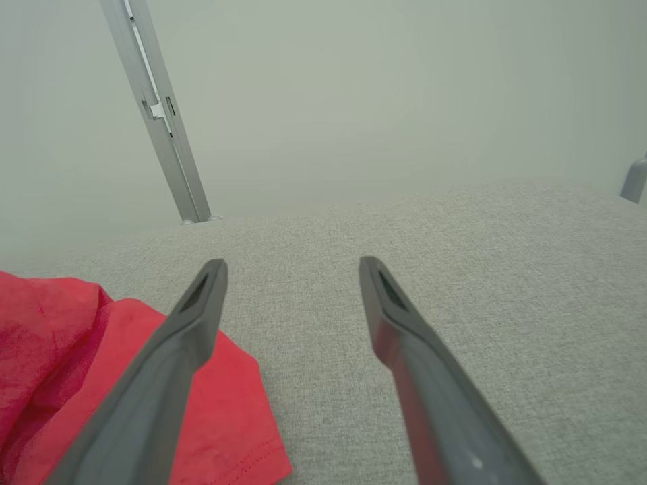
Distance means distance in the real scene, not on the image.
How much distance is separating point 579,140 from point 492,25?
303 mm

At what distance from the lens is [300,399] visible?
20.3 cm

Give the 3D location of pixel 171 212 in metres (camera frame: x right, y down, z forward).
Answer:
(-0.348, -0.069, 0.728)

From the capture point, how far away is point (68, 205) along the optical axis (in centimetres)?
69.1

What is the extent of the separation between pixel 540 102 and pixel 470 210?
451 mm

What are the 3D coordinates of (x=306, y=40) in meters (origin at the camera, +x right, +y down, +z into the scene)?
(-0.029, -0.358, 0.584)

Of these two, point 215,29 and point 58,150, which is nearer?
point 215,29

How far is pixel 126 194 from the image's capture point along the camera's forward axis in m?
0.695

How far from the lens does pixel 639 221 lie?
0.345 m

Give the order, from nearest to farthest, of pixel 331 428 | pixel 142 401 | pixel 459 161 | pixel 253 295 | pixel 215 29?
1. pixel 142 401
2. pixel 331 428
3. pixel 253 295
4. pixel 215 29
5. pixel 459 161

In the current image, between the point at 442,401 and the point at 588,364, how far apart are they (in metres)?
0.205

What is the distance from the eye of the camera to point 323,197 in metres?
0.741

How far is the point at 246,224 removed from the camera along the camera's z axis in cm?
40.9

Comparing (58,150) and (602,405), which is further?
(58,150)

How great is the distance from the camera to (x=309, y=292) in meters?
0.280

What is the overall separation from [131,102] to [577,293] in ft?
2.369

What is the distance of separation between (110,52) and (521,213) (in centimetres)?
69.6

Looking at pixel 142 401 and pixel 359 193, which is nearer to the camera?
pixel 142 401

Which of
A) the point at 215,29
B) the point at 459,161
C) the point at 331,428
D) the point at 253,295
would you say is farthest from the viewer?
the point at 459,161

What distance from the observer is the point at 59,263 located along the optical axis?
1.210 feet

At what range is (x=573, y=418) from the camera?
18.8 cm

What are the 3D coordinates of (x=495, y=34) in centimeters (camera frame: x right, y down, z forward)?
(29.7, -36.4, 60.9)

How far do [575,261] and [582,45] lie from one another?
558 millimetres
